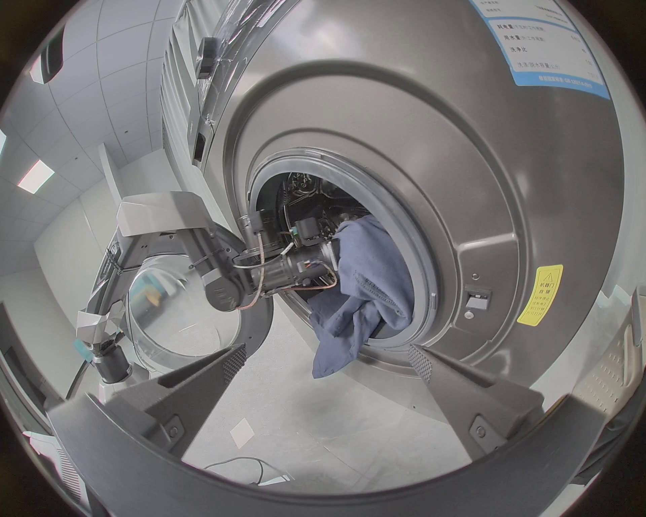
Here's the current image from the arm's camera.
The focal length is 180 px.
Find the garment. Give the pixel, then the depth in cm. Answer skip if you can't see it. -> 369,283, 19.8 centimetres
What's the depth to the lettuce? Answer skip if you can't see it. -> skip
